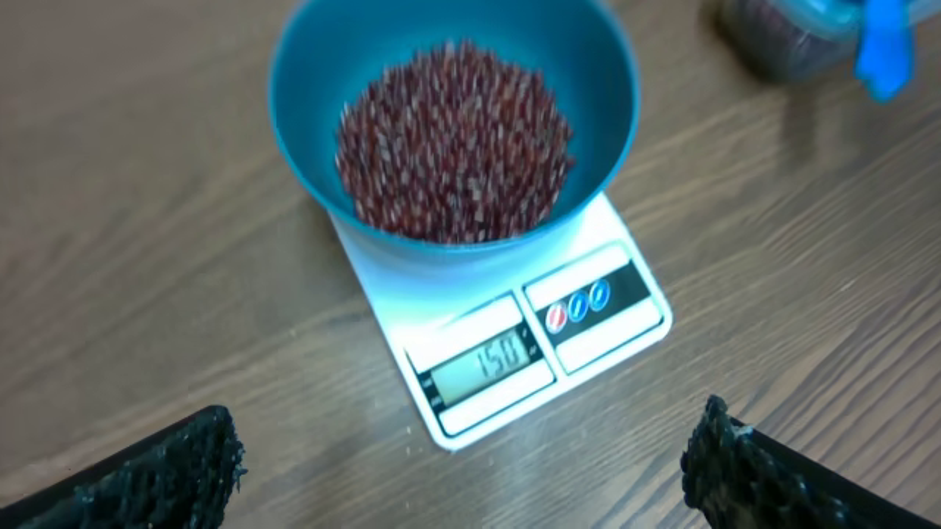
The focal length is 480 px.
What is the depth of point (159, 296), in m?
0.282
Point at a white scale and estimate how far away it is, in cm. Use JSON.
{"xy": [385, 287], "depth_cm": 26.8}
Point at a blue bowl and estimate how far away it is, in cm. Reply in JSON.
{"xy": [603, 102], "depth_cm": 24.5}
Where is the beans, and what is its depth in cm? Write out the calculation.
Pixel: (452, 140)
Edge pixels: (337, 141), (571, 141)
Size in pixels = 571 - 337 = 234 px
Actual size ≈ 13.0 cm
Depth = focal length * actual size / size in pixels = 480 * 13.0 / 234 = 26.7 cm
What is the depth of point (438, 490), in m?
0.256
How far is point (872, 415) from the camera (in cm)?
27.9
